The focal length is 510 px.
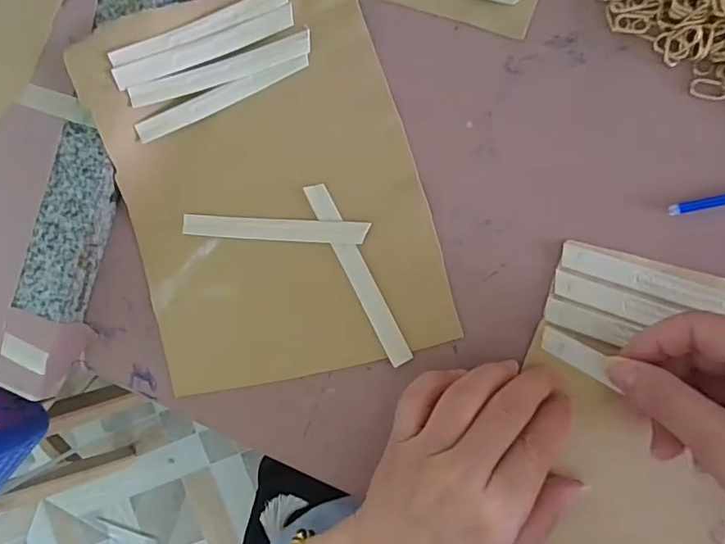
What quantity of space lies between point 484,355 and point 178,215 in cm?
20.5

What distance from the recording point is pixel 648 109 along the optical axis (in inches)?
11.21

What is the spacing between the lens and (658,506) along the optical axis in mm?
284

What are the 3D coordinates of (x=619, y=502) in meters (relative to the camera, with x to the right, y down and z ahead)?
(0.138, 0.125, 0.287)

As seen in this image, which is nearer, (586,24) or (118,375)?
(586,24)

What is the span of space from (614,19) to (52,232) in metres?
0.350

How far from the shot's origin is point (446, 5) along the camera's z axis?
297 mm

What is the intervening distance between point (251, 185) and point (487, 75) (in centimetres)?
15.2

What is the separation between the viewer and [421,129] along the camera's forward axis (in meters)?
0.300

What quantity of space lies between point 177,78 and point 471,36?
0.176 metres

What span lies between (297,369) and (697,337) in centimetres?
20.6

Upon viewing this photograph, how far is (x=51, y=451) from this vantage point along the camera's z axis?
0.815 m

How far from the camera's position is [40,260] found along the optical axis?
305mm

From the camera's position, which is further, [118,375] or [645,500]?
[118,375]

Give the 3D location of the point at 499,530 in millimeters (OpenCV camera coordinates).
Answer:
(62, 118, 237)

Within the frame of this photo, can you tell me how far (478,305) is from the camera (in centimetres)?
29.6

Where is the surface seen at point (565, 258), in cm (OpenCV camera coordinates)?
(11.0, -0.7, 28.8)

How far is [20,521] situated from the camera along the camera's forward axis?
1.147 m

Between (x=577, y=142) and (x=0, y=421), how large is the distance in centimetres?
60.0

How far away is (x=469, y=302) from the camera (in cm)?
29.7
